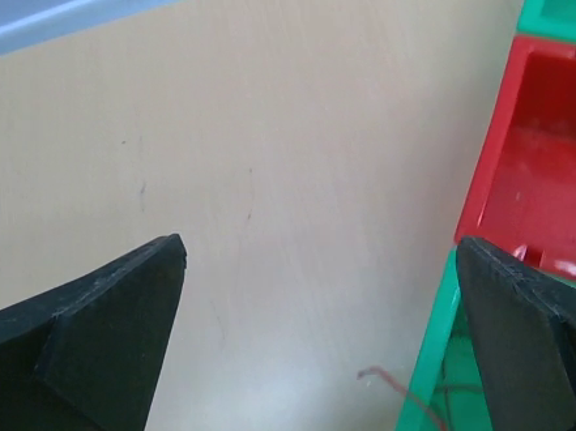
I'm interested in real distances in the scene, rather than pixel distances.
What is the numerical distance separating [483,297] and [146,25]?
1.205ft

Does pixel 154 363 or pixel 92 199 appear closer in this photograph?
pixel 154 363

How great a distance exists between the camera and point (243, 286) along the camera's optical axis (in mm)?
322

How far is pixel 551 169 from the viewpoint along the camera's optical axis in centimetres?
29.6

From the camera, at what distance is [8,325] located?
88 millimetres

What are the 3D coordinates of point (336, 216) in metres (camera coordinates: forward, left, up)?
(0.323, -0.031, 0.000)

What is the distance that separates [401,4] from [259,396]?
284mm

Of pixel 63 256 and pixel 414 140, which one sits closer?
pixel 414 140

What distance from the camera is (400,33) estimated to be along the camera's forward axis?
356 mm

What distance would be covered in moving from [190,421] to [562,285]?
25.5 cm

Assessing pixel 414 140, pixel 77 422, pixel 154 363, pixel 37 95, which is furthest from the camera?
pixel 37 95

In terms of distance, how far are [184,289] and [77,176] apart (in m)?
0.120

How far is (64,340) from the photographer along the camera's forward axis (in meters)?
0.091

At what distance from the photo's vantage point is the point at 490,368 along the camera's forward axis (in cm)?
11.9

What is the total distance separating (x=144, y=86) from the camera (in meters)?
0.388

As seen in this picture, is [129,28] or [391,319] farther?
[129,28]

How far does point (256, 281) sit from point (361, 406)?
9.6cm

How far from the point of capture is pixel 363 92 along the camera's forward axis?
34.7cm

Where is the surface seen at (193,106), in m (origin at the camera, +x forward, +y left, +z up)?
(0.373, 0.067, 0.079)

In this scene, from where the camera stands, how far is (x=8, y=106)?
1.340 ft

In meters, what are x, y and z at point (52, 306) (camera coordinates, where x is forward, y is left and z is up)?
(0.098, 0.042, -0.016)

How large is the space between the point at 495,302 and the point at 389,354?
0.188 m

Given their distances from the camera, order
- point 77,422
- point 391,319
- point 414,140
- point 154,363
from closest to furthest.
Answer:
point 77,422, point 154,363, point 391,319, point 414,140
